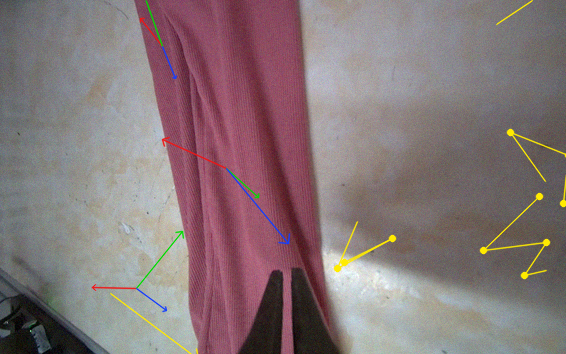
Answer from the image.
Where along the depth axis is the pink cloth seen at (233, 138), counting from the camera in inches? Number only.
5.7
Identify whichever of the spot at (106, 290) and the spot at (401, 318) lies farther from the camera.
spot at (106, 290)
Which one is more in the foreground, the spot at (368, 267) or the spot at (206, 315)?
spot at (368, 267)
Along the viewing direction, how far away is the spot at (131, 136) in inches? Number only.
8.2
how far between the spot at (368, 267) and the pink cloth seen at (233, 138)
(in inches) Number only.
4.9
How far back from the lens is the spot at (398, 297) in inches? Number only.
4.9
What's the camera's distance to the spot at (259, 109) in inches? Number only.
5.7
